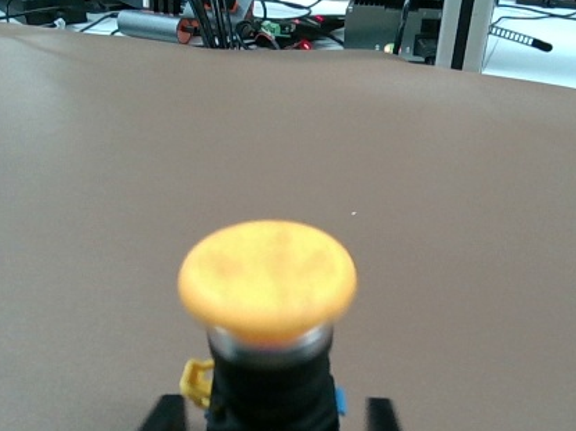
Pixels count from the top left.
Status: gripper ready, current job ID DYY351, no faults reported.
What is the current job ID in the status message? The current job ID is DYY351.
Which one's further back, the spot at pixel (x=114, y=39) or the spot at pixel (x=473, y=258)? the spot at pixel (x=114, y=39)
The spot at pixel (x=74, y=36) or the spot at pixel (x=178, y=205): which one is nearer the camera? the spot at pixel (x=178, y=205)
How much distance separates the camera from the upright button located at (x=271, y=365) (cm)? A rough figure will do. approx. 11 centimeters
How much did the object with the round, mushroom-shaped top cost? The photo doesn't show what it cost, so I can't tell.
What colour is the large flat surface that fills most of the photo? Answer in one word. Brown
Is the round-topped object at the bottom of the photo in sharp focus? No, it's slightly blurry.
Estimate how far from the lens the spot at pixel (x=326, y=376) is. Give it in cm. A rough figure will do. approx. 12 centimeters
